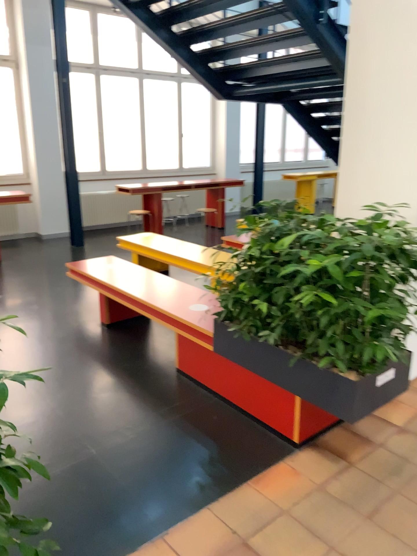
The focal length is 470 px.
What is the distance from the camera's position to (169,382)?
3158 mm

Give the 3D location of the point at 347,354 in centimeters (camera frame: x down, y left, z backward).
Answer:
(37, -64, -212)

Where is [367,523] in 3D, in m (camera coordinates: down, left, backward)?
(1.08, -0.68, -1.99)

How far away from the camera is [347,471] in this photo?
2.31 m

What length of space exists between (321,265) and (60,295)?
11.4 feet

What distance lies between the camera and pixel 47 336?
3.85 m

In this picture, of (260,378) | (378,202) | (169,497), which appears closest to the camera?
(169,497)

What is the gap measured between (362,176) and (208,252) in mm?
2214

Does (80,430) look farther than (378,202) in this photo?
Yes

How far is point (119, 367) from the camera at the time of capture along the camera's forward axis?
3357 millimetres

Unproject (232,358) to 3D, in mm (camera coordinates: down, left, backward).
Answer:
(513, -147, -2762)

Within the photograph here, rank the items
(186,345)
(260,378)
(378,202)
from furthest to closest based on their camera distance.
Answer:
(186,345)
(260,378)
(378,202)

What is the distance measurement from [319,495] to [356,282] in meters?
0.99

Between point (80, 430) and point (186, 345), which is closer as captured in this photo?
point (80, 430)

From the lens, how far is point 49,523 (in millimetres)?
1964

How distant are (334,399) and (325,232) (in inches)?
31.5

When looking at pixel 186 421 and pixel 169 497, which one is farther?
pixel 186 421

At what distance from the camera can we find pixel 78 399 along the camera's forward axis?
2932mm

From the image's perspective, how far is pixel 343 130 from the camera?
303 cm

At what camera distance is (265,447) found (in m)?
2.49

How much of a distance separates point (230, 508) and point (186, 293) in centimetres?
174

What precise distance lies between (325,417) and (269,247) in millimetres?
1043

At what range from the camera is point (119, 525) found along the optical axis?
6.47ft
